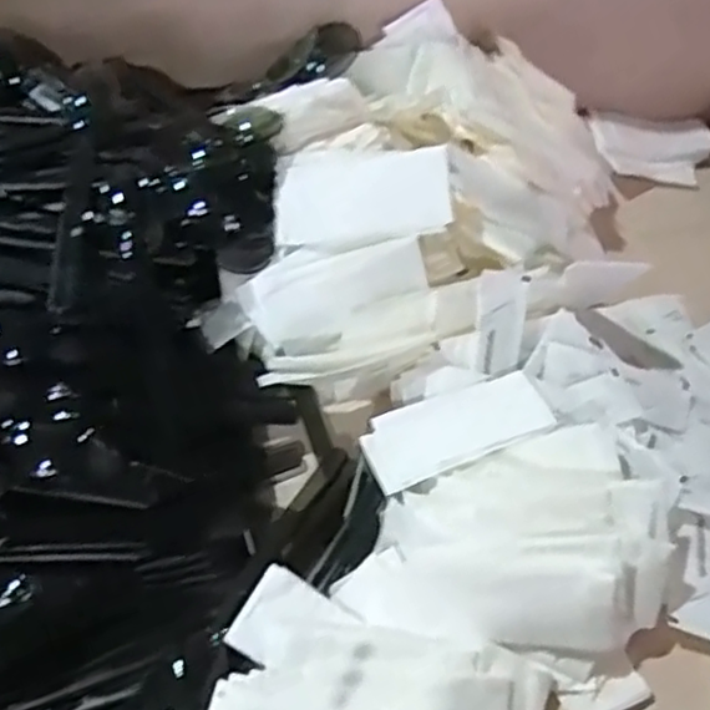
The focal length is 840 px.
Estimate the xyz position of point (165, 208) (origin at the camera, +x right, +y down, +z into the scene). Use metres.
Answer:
(-0.102, -0.079, 0.455)

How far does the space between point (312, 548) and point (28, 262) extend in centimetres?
21.0

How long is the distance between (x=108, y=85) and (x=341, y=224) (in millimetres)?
157

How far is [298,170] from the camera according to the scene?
0.480 meters

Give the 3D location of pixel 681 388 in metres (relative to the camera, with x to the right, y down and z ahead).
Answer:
(0.194, 0.020, 0.496)

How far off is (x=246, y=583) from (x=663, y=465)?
0.231 meters

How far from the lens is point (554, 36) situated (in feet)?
2.850

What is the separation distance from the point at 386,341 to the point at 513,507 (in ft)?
0.382

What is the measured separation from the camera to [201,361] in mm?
478

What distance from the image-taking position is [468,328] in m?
0.464

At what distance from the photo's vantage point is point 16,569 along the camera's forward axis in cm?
37.5

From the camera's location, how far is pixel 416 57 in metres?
0.566

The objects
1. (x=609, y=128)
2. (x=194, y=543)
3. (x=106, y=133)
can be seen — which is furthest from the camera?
(x=609, y=128)

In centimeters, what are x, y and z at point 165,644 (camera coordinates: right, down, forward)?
(-9.1, 13.8, 39.8)

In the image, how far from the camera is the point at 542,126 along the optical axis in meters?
0.543

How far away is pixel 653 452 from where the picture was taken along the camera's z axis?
18.05 inches

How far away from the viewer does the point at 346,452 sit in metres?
0.473

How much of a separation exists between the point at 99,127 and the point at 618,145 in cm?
36.2

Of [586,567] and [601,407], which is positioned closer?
[586,567]

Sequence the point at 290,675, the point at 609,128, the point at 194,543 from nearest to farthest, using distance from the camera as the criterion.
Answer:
1. the point at 290,675
2. the point at 194,543
3. the point at 609,128

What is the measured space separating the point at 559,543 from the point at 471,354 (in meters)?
0.118

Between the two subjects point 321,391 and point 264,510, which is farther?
point 321,391

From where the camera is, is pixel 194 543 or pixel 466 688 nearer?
pixel 466 688
